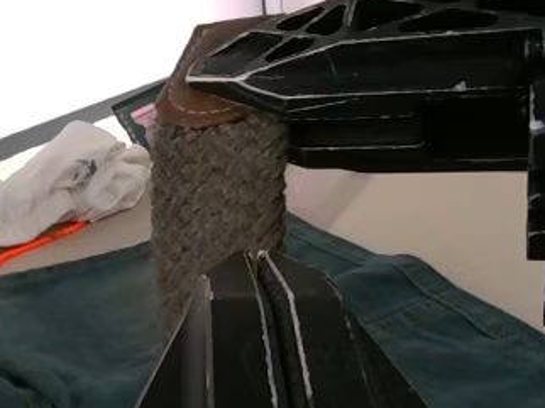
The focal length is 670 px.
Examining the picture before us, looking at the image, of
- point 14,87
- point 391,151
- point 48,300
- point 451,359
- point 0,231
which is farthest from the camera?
point 14,87

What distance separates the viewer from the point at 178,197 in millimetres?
142

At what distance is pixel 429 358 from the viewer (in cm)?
36.9

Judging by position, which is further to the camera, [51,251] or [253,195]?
[51,251]

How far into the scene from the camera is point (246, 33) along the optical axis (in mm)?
155

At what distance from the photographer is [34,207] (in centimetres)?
57.1

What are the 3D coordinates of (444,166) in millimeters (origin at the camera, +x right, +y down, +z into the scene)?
(33, -7, 133)

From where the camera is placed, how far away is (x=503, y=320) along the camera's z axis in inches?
15.64

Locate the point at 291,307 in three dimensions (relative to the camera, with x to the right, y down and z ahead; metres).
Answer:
(0.002, 0.012, 0.075)

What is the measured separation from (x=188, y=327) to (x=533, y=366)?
12.79 inches

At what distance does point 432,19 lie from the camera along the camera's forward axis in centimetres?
13.1

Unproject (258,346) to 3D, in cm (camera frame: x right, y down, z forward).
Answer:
(-0.2, 1.5, 6.9)

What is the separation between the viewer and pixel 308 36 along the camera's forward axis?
14.1 centimetres

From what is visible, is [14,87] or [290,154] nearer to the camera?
[290,154]

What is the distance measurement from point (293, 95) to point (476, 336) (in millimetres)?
294

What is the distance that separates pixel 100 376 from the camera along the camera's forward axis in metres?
0.353

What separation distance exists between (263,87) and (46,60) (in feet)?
2.907

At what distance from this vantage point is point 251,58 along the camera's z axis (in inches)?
5.64

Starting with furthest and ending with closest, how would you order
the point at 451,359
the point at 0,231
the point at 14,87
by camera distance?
the point at 14,87
the point at 0,231
the point at 451,359

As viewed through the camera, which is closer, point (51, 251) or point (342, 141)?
point (342, 141)

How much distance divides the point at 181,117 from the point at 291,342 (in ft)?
0.253

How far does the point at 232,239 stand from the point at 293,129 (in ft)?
0.085

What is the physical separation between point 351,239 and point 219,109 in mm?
412
